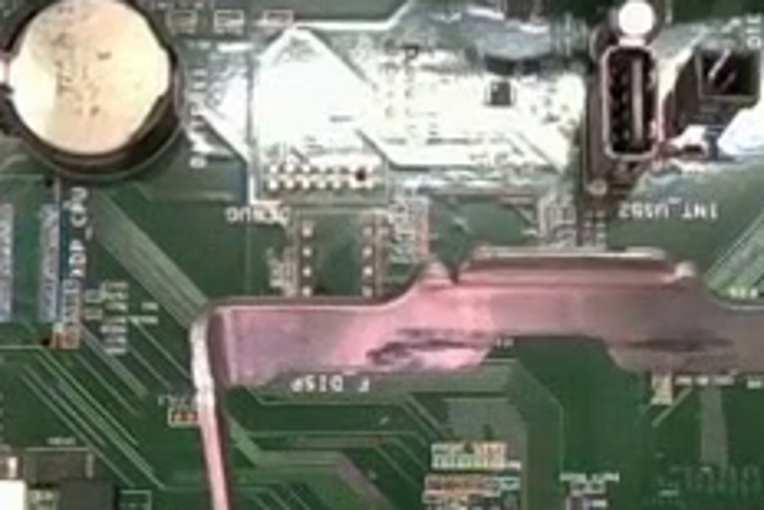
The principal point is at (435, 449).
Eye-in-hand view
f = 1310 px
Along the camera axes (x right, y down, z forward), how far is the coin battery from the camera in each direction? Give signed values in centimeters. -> (-4.3, -4.5, 15.9)
